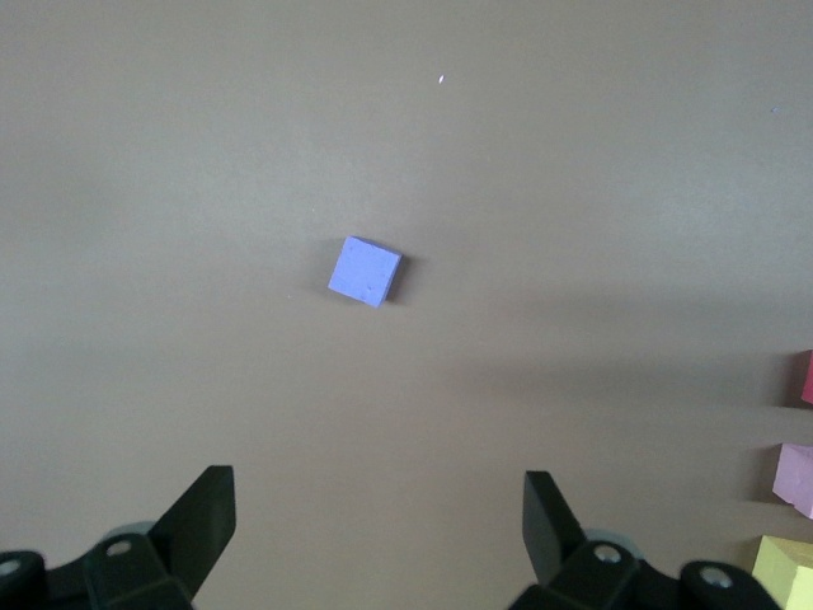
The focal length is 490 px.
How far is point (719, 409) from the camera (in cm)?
57.7
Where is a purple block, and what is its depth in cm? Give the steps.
Pixel: (365, 266)
Edge pixels: (338, 261), (392, 282)
Size in pixels = sqrt((392 - 338)^2 + (282 - 261)^2) = 58 px
True size ≈ 6.1 cm
Distance = focal length * true size / size in pixels = 490 * 6.1 / 58 = 51.5 cm
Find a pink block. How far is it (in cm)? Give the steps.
Pixel: (794, 473)
Edge pixels: (793, 445), (793, 505)
Size in pixels = 505 - 445 = 60 px
True size ≈ 6.5 cm
Distance = focal length * true size / size in pixels = 490 * 6.5 / 60 = 53.1 cm
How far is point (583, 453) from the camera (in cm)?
59.5
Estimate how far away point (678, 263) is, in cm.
55.7
